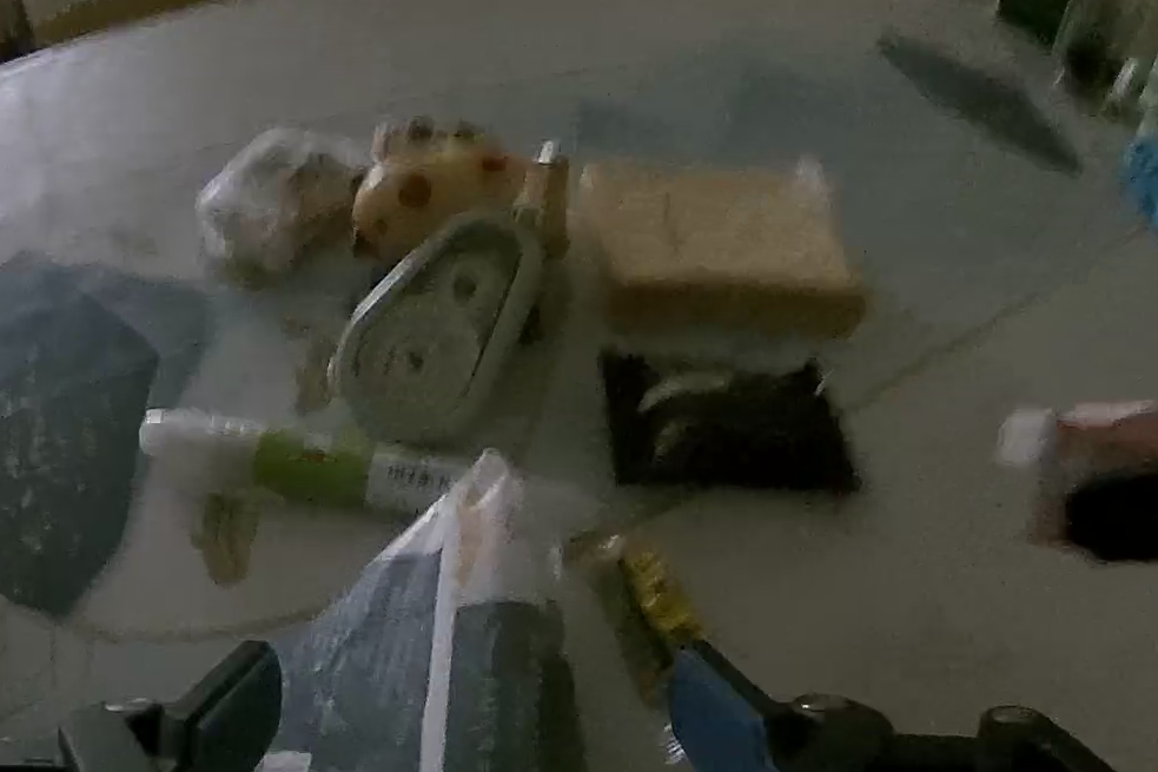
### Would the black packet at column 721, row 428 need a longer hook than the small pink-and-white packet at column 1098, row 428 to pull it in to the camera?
yes

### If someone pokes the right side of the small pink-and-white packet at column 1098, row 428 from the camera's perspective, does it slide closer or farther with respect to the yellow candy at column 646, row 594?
closer

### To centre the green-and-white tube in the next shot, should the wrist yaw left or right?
left

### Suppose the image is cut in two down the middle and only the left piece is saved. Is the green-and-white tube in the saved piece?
yes

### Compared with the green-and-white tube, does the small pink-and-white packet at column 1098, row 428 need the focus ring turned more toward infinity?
no

